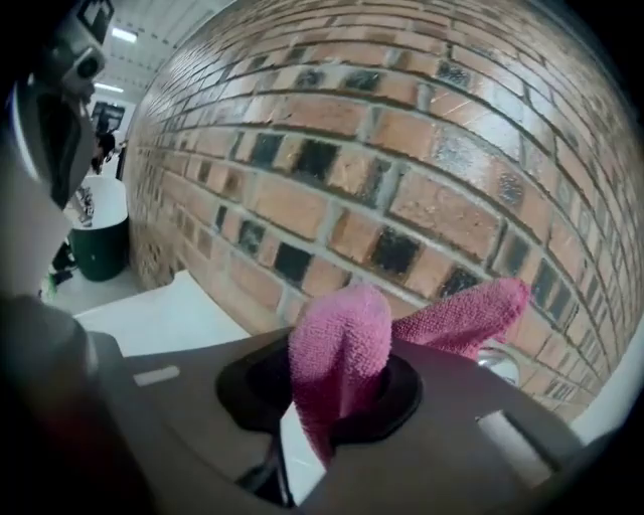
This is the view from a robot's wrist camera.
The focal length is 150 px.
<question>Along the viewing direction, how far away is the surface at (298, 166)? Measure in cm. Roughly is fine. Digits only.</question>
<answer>16</answer>
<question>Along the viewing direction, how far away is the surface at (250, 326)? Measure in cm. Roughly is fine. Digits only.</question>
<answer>23</answer>
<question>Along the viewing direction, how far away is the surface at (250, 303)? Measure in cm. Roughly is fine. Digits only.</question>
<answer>22</answer>
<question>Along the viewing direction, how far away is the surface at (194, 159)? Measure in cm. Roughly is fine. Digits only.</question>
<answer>23</answer>
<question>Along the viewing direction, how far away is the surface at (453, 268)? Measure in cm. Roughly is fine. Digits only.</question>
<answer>12</answer>
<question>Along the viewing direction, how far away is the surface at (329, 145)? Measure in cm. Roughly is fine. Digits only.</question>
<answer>14</answer>
